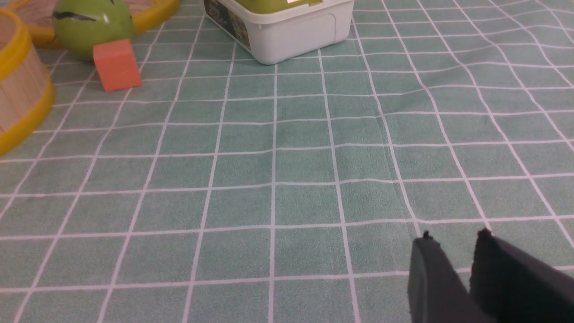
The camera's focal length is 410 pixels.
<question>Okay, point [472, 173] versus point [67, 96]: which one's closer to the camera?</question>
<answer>point [472, 173]</answer>
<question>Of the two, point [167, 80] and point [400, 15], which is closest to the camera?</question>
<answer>point [167, 80]</answer>
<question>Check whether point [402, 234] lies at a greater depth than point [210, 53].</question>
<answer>no</answer>
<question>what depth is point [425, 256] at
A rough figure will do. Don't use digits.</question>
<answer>ninety-seven millimetres</answer>
